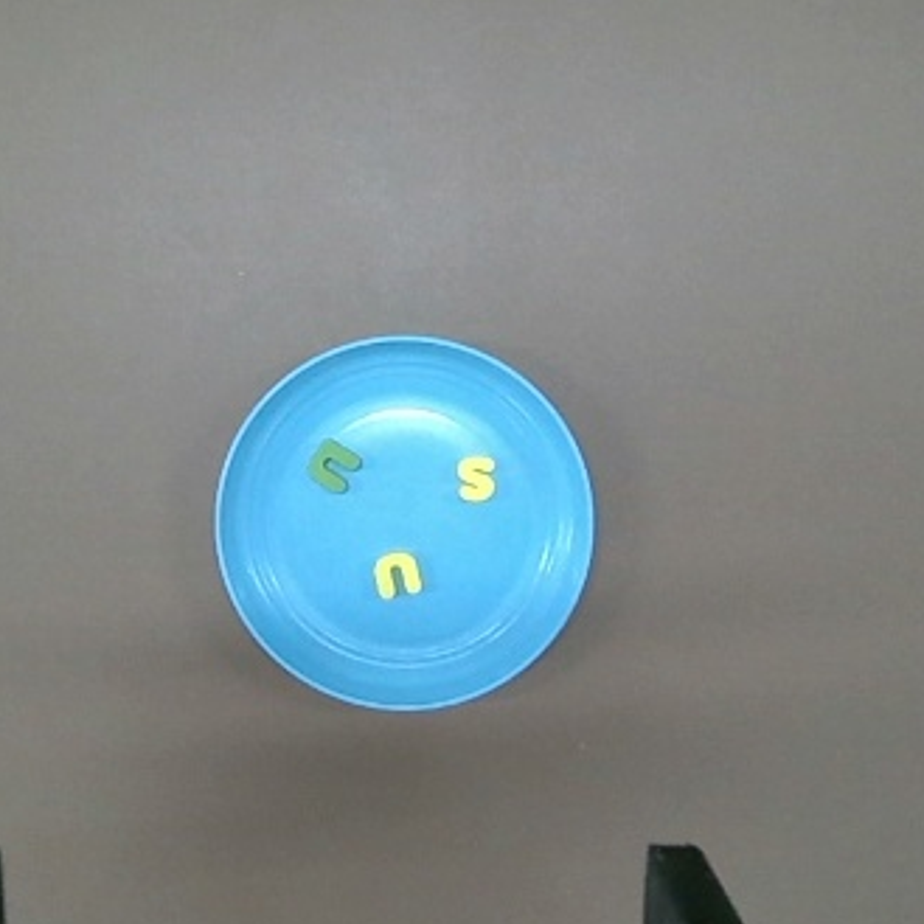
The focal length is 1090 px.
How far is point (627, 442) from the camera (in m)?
0.589
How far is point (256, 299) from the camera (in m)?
0.585
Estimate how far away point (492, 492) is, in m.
0.582
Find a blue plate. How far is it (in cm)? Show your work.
Position in the image: (403, 515)
Opposite edges: (217, 523), (591, 523)
Span in the image = 591 - 217 = 374 px
True span ≈ 19.5 cm
Distance from the camera = focal length * true span / span in the image = 1090 * 19.5 / 374 = 56.8 cm
